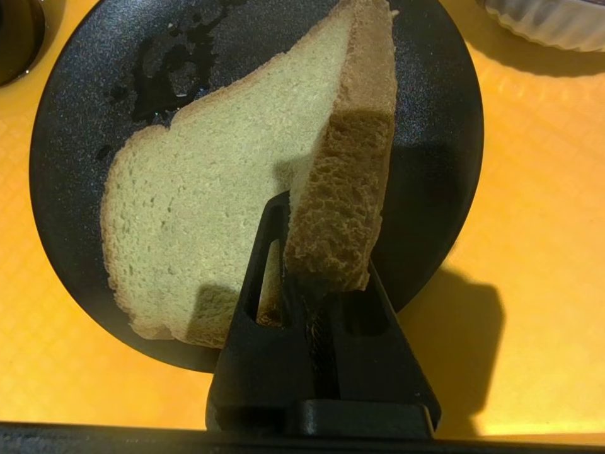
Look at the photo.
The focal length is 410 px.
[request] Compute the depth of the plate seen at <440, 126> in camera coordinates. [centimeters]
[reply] 16.9cm
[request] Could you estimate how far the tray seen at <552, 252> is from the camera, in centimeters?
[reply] 17.3cm
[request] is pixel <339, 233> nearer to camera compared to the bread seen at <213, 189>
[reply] yes
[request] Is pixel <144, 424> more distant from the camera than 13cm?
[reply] yes
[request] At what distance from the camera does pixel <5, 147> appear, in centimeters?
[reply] 20.9cm
